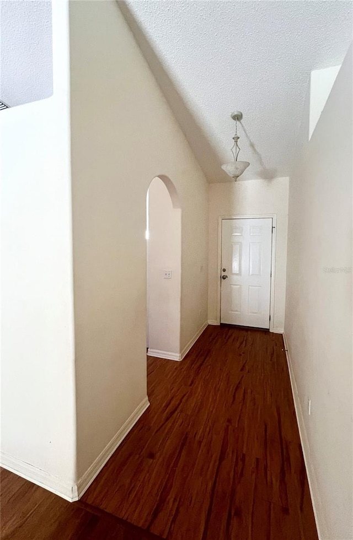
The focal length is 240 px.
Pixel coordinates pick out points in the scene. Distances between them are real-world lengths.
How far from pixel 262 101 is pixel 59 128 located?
6.31 feet

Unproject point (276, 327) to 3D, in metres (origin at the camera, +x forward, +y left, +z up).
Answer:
(3.92, -1.66, -0.96)

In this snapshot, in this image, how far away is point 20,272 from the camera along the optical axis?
1387 millimetres

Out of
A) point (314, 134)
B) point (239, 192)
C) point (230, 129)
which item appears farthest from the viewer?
point (239, 192)

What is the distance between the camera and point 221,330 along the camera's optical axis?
3986mm

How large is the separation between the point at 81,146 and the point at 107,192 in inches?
11.3

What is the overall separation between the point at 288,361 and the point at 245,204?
247 cm

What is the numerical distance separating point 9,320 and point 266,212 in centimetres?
366

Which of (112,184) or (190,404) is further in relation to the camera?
(190,404)

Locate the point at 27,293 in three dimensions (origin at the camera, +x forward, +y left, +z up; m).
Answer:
(1.38, 0.87, -0.14)

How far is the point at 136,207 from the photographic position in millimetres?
1819

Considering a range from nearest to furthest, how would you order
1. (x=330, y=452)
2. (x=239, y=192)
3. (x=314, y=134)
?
(x=330, y=452) < (x=314, y=134) < (x=239, y=192)

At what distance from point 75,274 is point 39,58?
182 cm

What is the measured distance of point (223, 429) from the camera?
1839 mm

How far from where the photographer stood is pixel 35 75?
1.99 m

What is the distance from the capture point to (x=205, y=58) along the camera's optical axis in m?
1.85

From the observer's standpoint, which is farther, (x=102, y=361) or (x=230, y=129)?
(x=230, y=129)

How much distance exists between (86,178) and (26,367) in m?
1.17

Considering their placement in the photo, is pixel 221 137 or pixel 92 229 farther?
pixel 221 137

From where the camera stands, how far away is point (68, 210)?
123 centimetres

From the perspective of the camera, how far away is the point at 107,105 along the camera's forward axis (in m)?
1.47

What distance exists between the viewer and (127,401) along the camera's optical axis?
182 centimetres

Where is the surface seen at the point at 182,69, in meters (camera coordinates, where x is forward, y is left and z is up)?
(1.96, -0.05, 1.67)
